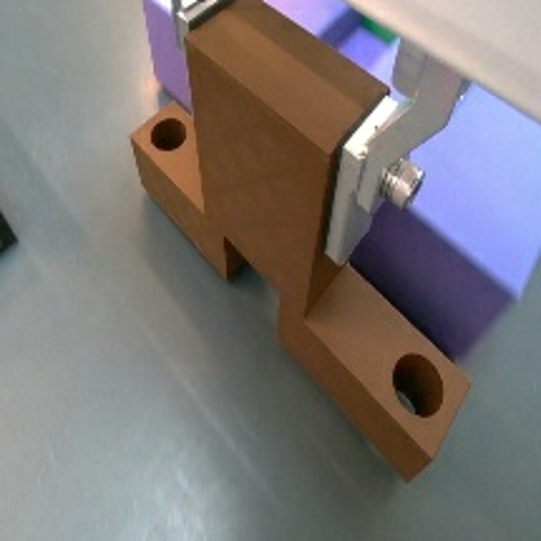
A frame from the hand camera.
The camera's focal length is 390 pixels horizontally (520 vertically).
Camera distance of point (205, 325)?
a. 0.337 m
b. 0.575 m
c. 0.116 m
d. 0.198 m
d
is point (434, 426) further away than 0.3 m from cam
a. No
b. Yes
a
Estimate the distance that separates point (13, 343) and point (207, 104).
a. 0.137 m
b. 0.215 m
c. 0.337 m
a
